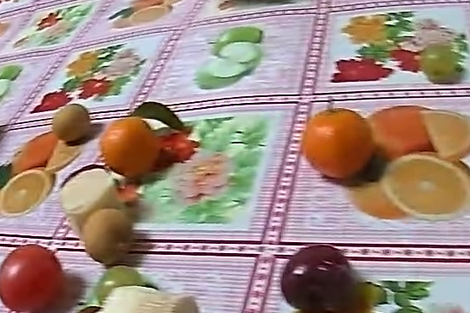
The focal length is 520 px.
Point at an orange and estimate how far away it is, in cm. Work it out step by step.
Pixel: (335, 143)
Edge pixels: (305, 130), (371, 156)
Apparent size = sqrt((371 - 305)**2 + (156 - 130)**2) = 71 px
True size ~ 3.4 cm
Depth = focal length * true size / apparent size = 520 * 3.4 / 71 = 24.9 cm
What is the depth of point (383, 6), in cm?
36.7
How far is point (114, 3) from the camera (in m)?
0.53
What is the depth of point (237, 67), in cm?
36.0
